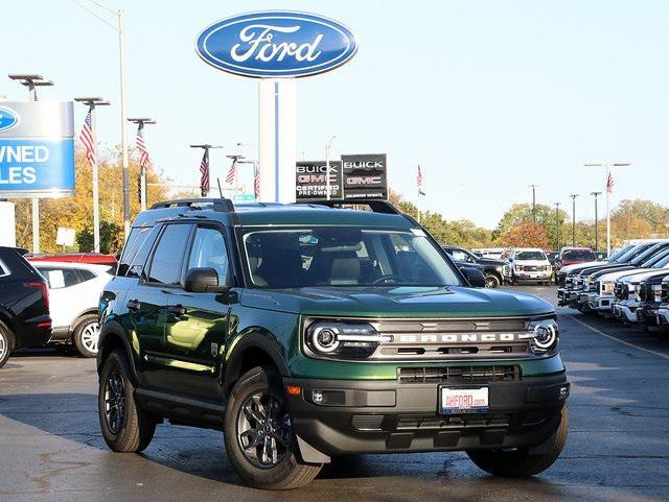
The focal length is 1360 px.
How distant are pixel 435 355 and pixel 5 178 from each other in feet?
140

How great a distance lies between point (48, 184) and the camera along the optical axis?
49531mm

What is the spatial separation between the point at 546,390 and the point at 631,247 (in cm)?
2620

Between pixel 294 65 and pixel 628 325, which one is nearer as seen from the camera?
pixel 628 325

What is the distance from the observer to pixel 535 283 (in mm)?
65875

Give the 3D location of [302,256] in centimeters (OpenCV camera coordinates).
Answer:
(-23, 4, 973)

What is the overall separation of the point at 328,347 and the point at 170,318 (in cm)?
210

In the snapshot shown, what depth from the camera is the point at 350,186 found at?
6956 cm

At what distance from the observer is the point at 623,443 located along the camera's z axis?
36.5 ft

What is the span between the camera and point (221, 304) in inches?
373

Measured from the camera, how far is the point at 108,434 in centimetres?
1122

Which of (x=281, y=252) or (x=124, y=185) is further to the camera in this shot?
(x=124, y=185)

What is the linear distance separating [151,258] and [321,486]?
9.45 feet

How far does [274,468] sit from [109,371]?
10.1 feet

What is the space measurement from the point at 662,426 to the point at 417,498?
14.2ft

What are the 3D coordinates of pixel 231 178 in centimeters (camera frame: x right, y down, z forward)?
(-560, -392, 7388)

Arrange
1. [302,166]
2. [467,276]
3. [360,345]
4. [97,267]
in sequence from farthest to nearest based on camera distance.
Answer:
1. [302,166]
2. [97,267]
3. [467,276]
4. [360,345]

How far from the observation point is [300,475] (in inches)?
342

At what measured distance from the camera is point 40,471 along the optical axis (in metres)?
10.0

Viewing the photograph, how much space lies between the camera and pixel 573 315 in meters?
32.8

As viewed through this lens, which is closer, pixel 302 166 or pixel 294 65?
pixel 294 65

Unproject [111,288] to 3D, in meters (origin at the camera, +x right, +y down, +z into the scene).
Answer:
(-1.92, 0.32, 11.69)

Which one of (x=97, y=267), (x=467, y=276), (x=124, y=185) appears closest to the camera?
(x=467, y=276)
